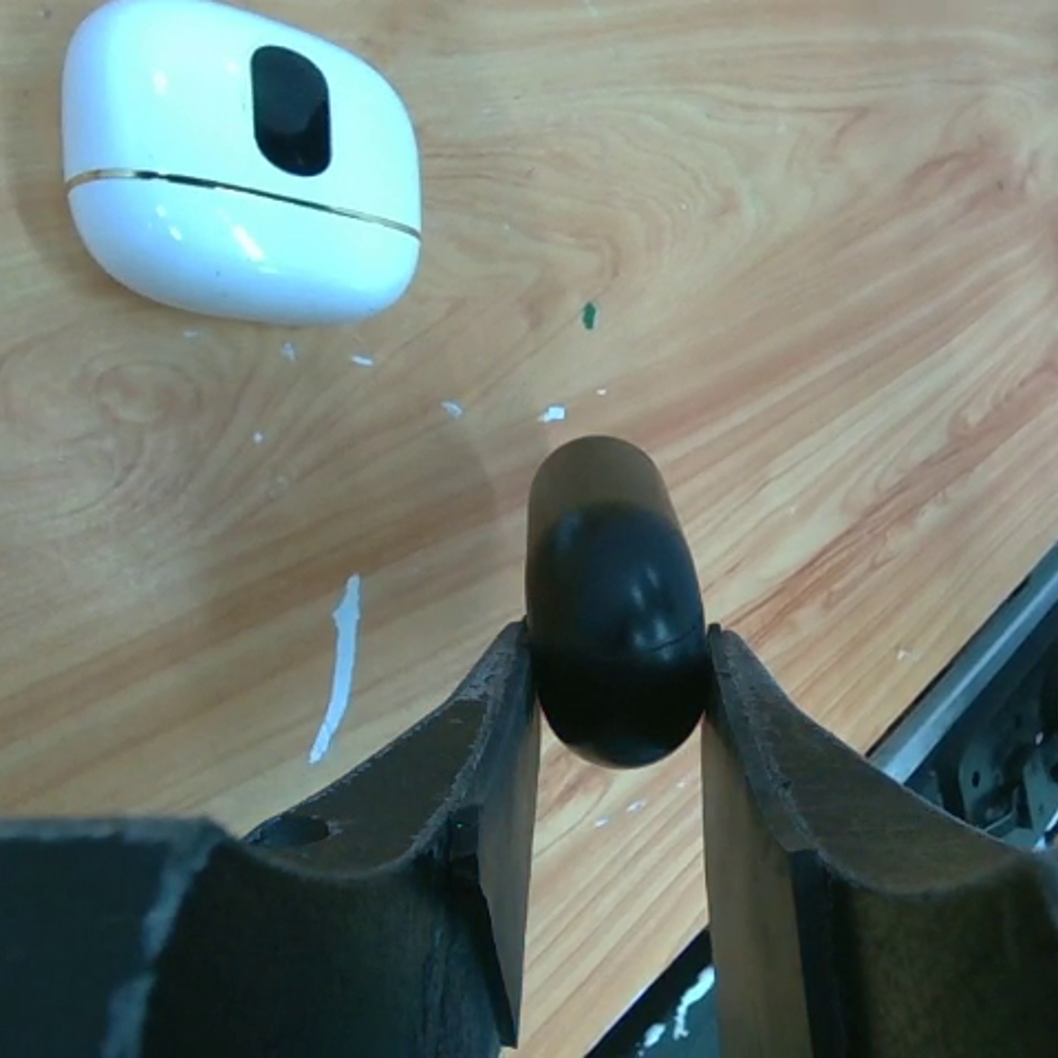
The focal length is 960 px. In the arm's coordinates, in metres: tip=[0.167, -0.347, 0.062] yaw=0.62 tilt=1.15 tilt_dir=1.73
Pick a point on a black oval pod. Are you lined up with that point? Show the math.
Black oval pod: at (609, 563)
Going straight down, the gripper lands at: (432, 638)
Offset right in the picture ~ -0.019 m (measured parallel to the ground, though from here the point appears right of the landing spot)
Offset up in the picture ~ 0.013 m
Picture right, in the arm's axes = (cos(yaw), sin(yaw)) = (cos(0.62), sin(0.62)) = (0.814, 0.581)
Picture up, in the arm's axes = (-sin(yaw), cos(yaw)) = (-0.581, 0.814)
Move = offset right * picture right + offset up * picture up = -0.019 * (0.814, 0.581) + 0.013 * (-0.581, 0.814) = (-0.023, 0.000) m
Target = tip + move = (0.167, -0.347) + (-0.023, 0.000) = (0.144, -0.347) m
Length of the move = sqrt((-0.023)**2 + 0.000**2) = 0.023 m
Lined up (within 0.02 m)? 0.023 >= 0.02, so no
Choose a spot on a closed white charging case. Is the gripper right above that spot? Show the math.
Closed white charging case: at (239, 162)
Going straight down, the gripper lands at: (432, 638)
Offset right in the picture ~ -0.052 m
Offset up in the picture ~ 0.069 m
Picture right, in the arm's axes = (cos(yaw), sin(yaw)) = (cos(0.62), sin(0.62)) = (0.814, 0.581)
Picture up, in the arm's axes = (-sin(yaw), cos(yaw)) = (-0.581, 0.814)
Move = offset right * picture right + offset up * picture up = -0.052 * (0.814, 0.581) + 0.069 * (-0.581, 0.814) = (-0.082, 0.026) m
Target = tip + move = (0.167, -0.347) + (-0.082, 0.026) = (0.085, -0.321) m
Length of the move = sqrt((-0.082)**2 + 0.026**2) = 0.086 m
Lined up (within 0.02 m)? 0.086 >= 0.02, so no
